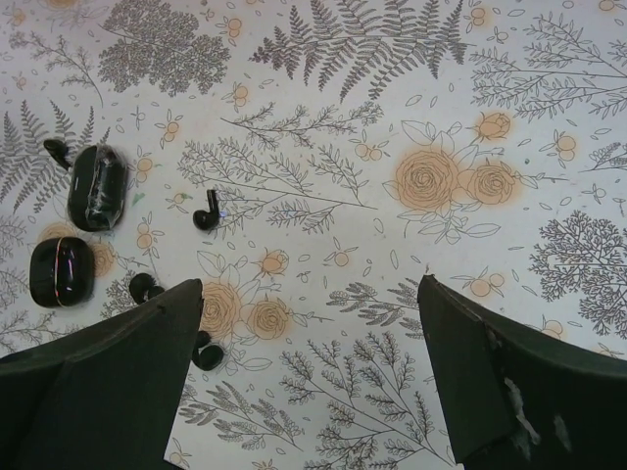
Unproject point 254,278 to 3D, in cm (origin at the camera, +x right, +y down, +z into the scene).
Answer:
(-4.2, 2.8, 27.0)

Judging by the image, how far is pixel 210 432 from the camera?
0.856 feet

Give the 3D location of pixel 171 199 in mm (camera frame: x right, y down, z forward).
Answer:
(-108, -31, 293)

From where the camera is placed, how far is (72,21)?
339mm

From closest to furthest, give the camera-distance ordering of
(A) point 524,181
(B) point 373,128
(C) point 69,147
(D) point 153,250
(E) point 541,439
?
1. (E) point 541,439
2. (A) point 524,181
3. (B) point 373,128
4. (D) point 153,250
5. (C) point 69,147

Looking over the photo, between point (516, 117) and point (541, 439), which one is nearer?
point (541, 439)

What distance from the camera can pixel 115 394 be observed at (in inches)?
3.33

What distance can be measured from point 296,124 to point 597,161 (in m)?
0.197

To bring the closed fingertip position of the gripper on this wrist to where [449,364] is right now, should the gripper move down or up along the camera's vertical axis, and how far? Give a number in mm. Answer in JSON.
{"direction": "down", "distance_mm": 19}

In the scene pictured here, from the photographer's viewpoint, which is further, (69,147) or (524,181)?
(69,147)

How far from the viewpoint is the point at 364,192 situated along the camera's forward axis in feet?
0.864

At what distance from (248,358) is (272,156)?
0.144 meters

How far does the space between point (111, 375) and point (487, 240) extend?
224mm

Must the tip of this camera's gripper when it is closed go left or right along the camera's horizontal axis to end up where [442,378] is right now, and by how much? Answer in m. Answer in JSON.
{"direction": "right", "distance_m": 0.043}

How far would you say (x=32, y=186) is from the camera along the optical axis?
1.055 feet

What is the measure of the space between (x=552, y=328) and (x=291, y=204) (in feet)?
0.598

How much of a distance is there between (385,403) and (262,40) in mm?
277

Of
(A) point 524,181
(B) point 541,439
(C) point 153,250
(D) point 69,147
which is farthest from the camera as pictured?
(D) point 69,147

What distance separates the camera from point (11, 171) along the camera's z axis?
32.9 cm

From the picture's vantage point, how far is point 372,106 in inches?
10.67

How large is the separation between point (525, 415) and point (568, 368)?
1.6 centimetres

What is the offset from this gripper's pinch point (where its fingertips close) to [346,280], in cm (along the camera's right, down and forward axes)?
(2.3, 0.8, 10.8)

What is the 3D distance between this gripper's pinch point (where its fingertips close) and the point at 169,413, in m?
0.064

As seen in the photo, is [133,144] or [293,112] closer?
[293,112]

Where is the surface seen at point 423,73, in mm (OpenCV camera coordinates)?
(77, -115, 267)

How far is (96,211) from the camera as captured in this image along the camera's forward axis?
0.915 feet

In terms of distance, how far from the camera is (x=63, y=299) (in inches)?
10.85
